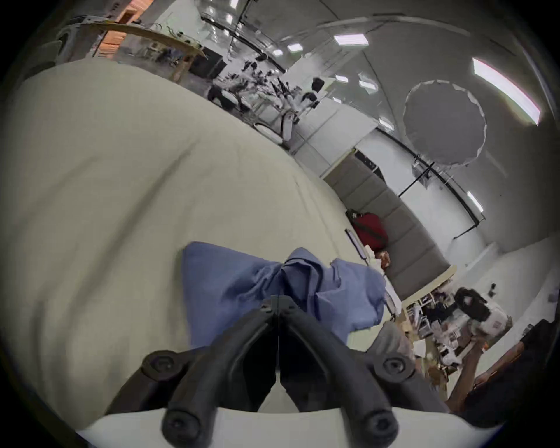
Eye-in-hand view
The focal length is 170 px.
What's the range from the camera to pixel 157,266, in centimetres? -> 11.8 cm from the camera.
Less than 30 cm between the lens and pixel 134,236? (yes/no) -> yes
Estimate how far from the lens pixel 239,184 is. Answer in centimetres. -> Looks like 32.3 cm.
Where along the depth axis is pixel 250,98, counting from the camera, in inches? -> It's roughly 146.4 in from the lens.
